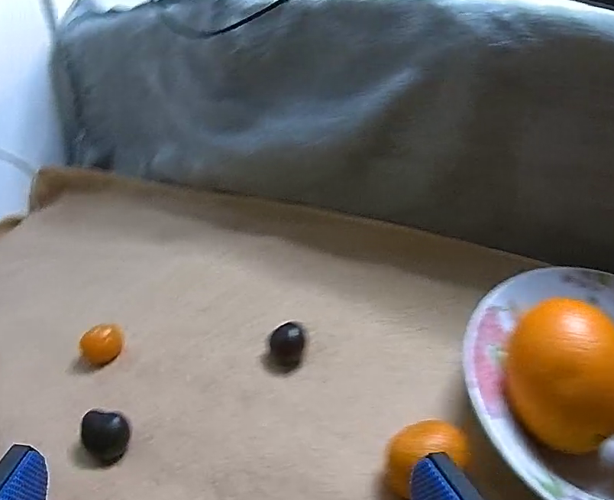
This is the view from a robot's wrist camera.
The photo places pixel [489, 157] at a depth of twenty-eight centimetres.
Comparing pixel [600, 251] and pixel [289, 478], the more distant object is pixel [600, 251].
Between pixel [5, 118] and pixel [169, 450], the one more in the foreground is pixel [169, 450].
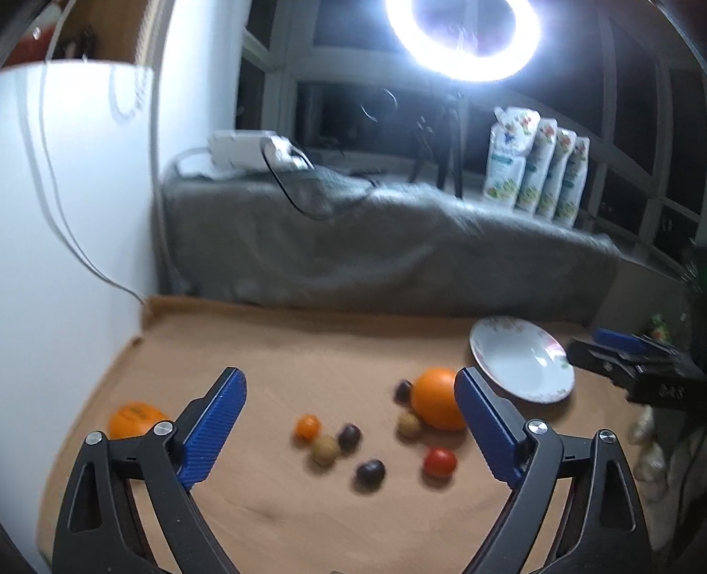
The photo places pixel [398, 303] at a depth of thirty-eight centimetres.
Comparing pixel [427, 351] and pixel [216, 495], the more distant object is pixel [427, 351].
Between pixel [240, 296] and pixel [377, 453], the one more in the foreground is pixel [377, 453].
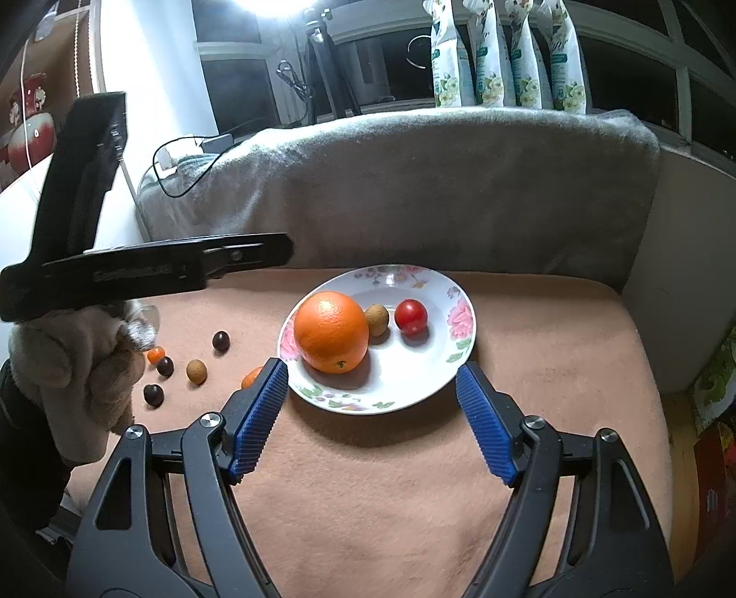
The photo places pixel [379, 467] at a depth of seventeen centimetres.
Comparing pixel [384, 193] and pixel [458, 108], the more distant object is pixel [384, 193].
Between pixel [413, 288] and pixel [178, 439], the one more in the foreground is pixel [178, 439].
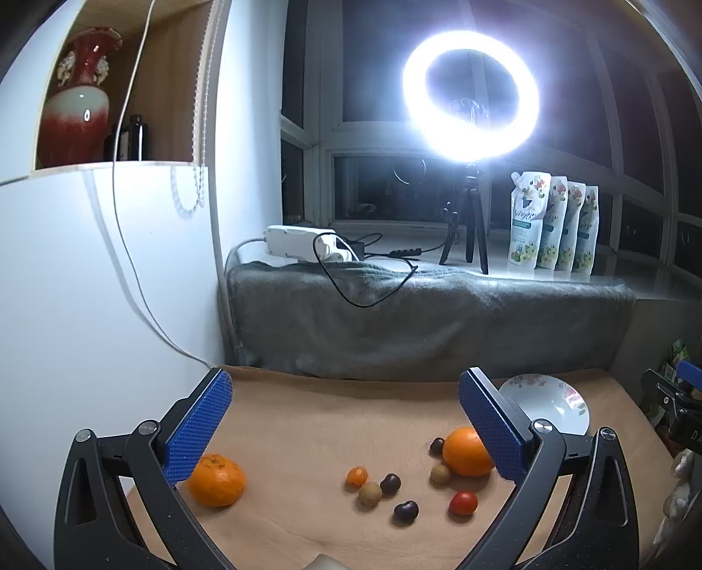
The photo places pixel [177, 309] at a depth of thirty-four centimetres.
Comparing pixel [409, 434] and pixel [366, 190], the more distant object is pixel [366, 190].
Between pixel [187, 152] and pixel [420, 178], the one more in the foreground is pixel [187, 152].
